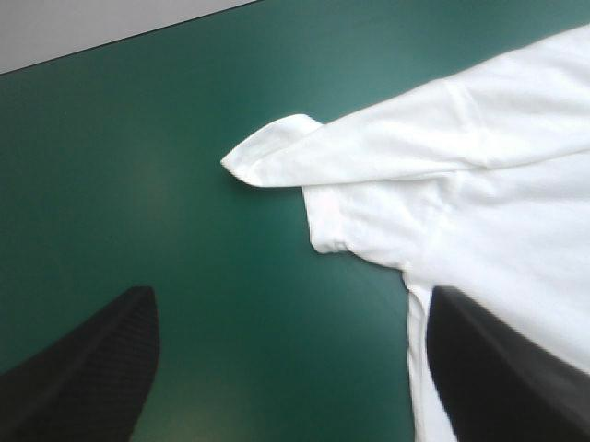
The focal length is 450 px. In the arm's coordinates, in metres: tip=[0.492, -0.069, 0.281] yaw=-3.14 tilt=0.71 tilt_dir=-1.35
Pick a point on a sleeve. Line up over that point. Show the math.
Sleeve: at (514, 110)
Spot straight below the gripper: (351, 337)
Gap right in the image ≈ 0.127 m
Gap up in the image ≈ 0.154 m
Image right, in the arm's axes = (cos(yaw), sin(yaw)) = (cos(-3.14), sin(-3.14)) = (-1.000, -0.002)
Image up, in the arm's axes = (-sin(yaw), cos(yaw)) = (0.002, -1.000)
Move = gap right · image right + gap up · image up = 0.127 · (-1.000, -0.002) + 0.154 · (0.002, -1.000) = (-0.127, -0.154) m
New position = tip + move = (0.492, -0.069) + (-0.127, -0.154) = (0.365, -0.223) m
Length of the move = √((-0.127)² + (-0.154)²) = 0.200 m
Lined up before moving (within 0.02 m)? 0.200 ≥ 0.02, so no
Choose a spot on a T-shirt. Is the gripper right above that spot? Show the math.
T-shirt: at (454, 183)
Spot straight below the gripper: (351, 337)
Gap right in the image ≈ 0.079 m
Gap up in the image ≈ 0.101 m
Image right, in the arm's axes = (cos(yaw), sin(yaw)) = (cos(-3.14), sin(-3.14)) = (-1.000, -0.002)
Image up, in the arm's axes = (-sin(yaw), cos(yaw)) = (0.002, -1.000)
Move = gap right · image right + gap up · image up = 0.079 · (-1.000, -0.002) + 0.101 · (0.002, -1.000) = (-0.079, -0.101) m
New position = tip + move = (0.492, -0.069) + (-0.079, -0.101) = (0.413, -0.170) m
Length of the move = √((-0.079)² + (-0.101)²) = 0.128 m
Lined up (within 0.02 m)? 0.128 ≥ 0.02, so no
